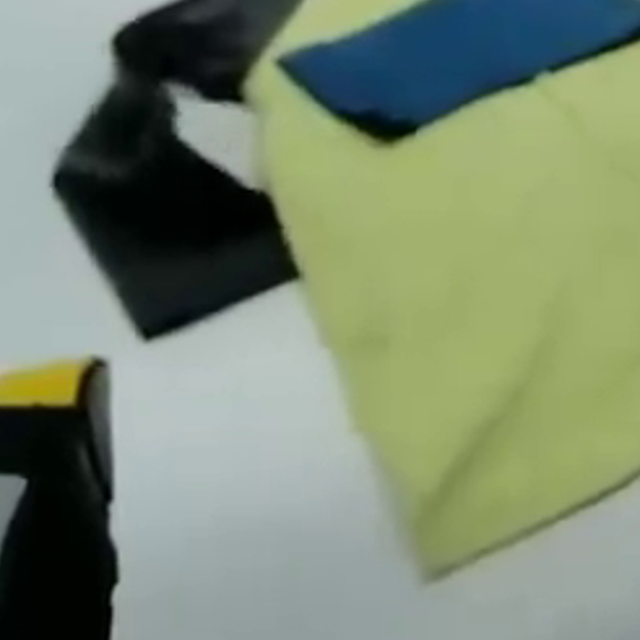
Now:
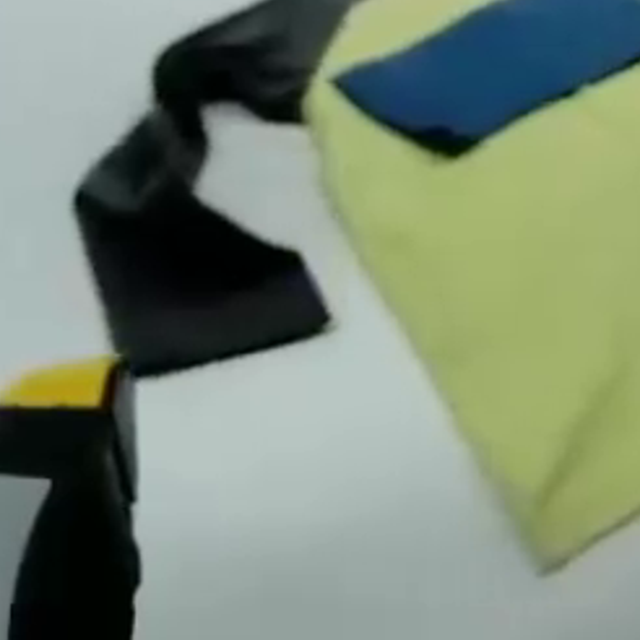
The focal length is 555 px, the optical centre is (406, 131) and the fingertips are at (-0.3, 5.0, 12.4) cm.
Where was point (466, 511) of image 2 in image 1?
[359, 511]
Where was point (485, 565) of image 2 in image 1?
[375, 569]
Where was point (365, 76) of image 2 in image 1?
[310, 58]
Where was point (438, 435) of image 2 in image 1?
[337, 429]
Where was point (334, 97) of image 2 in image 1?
[278, 78]
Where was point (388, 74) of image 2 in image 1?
[334, 56]
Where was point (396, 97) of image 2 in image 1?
[338, 80]
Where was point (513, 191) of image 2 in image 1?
[454, 178]
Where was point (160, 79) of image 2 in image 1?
[120, 55]
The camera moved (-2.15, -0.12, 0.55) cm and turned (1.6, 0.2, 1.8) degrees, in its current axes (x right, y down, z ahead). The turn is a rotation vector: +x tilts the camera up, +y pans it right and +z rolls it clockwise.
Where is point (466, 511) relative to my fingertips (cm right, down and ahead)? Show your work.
Same point in image 1: (359, 511)
Lens distortion: too large to triangulate
Depth ≈ 14.9 cm
Right of the camera ≈ 2.0 cm
Down from the camera ≈ 12.4 cm
From the fingertips = (right, down, depth) − fingertips = (2.0, 12.4, 14.9) − (-0.3, 5.0, 12.4) = (2.3, 7.4, 2.5) cm
Would the fingertips close on that exact spot? no
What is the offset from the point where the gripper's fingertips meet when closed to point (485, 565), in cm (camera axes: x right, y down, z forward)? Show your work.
Same point in image 1: (375, 569)
Lens distortion: too large to triangulate
Depth ≈ 13.4 cm
Right of the camera ≈ 2.5 cm
Down from the camera ≈ 13.7 cm
From the fingertips = (right, down, depth) − fingertips = (2.5, 13.7, 13.4) − (-0.3, 5.0, 12.4) = (2.8, 8.7, 1.0) cm
Would the fingertips close on that exact spot? no
